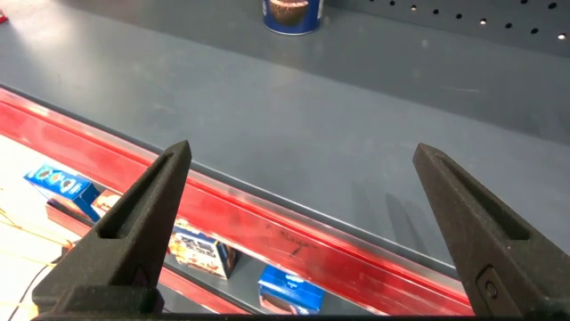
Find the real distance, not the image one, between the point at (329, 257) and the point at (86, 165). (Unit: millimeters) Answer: 215 mm.
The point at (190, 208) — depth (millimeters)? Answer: 219 mm.
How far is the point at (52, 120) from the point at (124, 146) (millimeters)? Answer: 72 mm.
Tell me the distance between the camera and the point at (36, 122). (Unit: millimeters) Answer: 247 mm.
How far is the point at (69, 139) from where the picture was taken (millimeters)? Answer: 242 mm.
